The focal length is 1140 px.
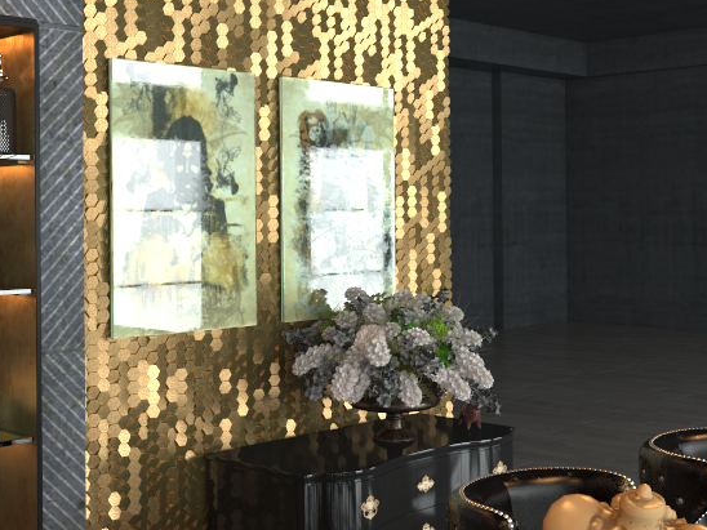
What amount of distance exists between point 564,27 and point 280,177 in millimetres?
11817

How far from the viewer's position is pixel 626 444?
8415 mm

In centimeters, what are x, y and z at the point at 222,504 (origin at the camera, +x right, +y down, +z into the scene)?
(-52, 96, 465)

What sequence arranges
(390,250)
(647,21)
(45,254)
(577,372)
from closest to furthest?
(45,254)
(390,250)
(577,372)
(647,21)

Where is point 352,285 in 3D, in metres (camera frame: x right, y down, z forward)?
(0.00, 0.09, 5.30)

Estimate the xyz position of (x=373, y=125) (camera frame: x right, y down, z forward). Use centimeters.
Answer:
(9, -66, 537)

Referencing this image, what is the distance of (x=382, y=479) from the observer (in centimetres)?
448

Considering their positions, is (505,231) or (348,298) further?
(505,231)

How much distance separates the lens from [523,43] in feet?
53.3

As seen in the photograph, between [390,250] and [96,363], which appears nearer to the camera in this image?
[96,363]

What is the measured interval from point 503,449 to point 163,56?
221cm

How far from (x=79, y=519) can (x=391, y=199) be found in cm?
217

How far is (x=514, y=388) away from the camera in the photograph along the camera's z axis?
1116 cm

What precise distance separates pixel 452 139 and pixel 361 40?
1102 cm

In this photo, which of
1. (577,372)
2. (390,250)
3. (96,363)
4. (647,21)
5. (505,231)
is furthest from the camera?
(505,231)

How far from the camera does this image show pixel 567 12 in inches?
579

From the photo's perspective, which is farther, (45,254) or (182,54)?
(182,54)

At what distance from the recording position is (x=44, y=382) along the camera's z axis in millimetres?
3938

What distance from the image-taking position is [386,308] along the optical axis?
16.1 feet

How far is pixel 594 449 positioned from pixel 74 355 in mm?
5128

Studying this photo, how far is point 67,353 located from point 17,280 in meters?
0.31

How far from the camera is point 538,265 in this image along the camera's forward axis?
17.5 m

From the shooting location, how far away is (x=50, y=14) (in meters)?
3.91
